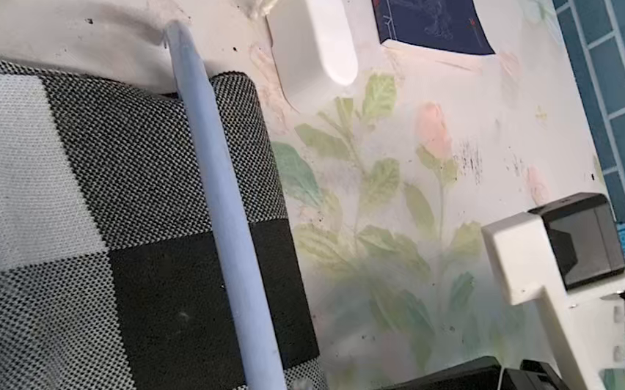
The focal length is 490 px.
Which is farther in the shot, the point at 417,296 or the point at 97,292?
the point at 417,296

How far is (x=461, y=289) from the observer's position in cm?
39.0

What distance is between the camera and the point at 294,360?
0.857 ft

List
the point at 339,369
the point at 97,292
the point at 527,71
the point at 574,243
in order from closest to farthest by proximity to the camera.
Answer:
1. the point at 574,243
2. the point at 97,292
3. the point at 339,369
4. the point at 527,71

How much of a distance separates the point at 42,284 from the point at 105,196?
4.5 centimetres

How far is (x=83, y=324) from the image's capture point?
213 millimetres

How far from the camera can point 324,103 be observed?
1.165 feet

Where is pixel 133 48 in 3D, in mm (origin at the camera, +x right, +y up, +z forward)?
(-96, 73, 283)

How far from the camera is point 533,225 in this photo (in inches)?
7.44

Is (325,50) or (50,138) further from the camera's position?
(325,50)

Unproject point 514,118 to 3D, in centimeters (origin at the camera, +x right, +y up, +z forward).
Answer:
(21.4, 7.3, 51.5)

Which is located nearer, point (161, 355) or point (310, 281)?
point (161, 355)

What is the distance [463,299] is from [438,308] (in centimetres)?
3.3

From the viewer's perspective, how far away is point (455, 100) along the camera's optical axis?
45.5 cm

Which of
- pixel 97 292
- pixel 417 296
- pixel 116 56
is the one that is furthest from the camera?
pixel 417 296

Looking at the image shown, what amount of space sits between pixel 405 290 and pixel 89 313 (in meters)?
0.214

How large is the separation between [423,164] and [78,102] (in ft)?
0.845

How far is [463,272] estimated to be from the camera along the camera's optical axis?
0.398 meters

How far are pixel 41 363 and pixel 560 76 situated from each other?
0.620 m

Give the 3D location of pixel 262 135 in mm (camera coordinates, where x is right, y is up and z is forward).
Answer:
(-28, 30, 289)

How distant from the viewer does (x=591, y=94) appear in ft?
2.184

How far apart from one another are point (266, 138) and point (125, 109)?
0.076m

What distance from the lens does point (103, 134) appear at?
0.245 metres
